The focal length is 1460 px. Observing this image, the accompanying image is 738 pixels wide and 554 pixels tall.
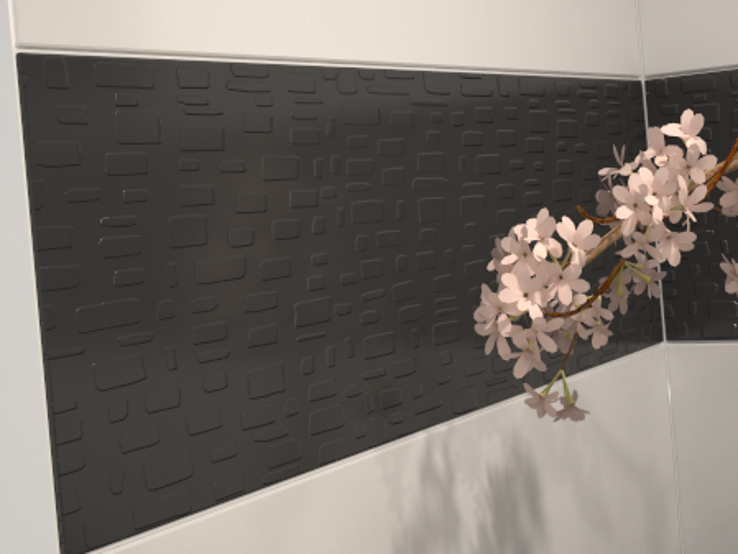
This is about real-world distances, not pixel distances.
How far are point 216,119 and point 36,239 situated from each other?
18 cm

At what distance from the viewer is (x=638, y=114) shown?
4.97ft

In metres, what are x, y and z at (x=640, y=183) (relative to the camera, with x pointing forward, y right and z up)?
(1.03, 0.19, 0.07)

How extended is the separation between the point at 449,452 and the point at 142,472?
1.18 feet

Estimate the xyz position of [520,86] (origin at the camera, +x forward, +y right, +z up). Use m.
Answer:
(1.29, 0.13, 0.17)

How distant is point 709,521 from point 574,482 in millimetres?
272

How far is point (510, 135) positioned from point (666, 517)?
0.49 metres

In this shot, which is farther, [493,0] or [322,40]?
[493,0]

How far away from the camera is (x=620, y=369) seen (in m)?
1.44

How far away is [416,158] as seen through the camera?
1128mm

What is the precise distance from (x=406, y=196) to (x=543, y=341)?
183mm

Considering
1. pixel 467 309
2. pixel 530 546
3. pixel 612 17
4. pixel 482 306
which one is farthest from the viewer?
pixel 612 17

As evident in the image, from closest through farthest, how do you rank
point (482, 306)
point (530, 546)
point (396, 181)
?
point (482, 306) < point (396, 181) < point (530, 546)

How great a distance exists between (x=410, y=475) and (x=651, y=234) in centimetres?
26

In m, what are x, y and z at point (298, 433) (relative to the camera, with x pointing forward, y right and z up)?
(0.98, -0.05, -0.10)

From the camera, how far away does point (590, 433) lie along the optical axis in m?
1.38

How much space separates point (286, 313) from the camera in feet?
3.20

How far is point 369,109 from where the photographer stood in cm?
107

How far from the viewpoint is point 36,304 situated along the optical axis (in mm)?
789

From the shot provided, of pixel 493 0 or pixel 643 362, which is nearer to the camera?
pixel 493 0

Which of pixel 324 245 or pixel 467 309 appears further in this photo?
pixel 467 309

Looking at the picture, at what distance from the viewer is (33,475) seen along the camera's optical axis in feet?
2.62

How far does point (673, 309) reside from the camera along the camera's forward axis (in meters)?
1.54
